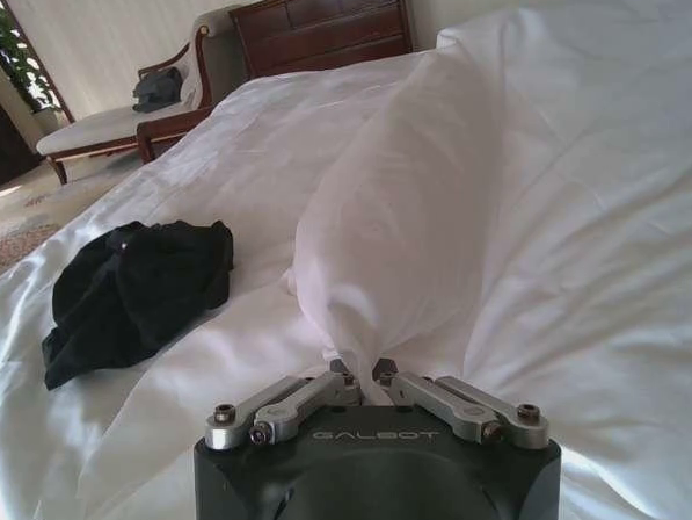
Q1. In this picture, how far from the camera is the clothes at pixel (136, 287)? Roughly is fine.
A1. Approximately 2 feet

Q2. What depth does the camera see the spot at (233, 283) at? Roughly is fine.
A2. Approximately 2 feet

Q3. Quick one: depth of the spot at (96, 103)? Roughly is fine.
A3. Approximately 14 feet

Q4. What distance is the spot at (51, 150) from the camera at? Roughly is fine.
A4. Approximately 12 feet

Q5. Give me the depth of the spot at (6, 232). Roughly is fine.
A5. Approximately 10 feet

Q6. Does the spot at (168, 2) lie farther from the camera than the spot at (230, 8)? Return a boolean.
A6. True

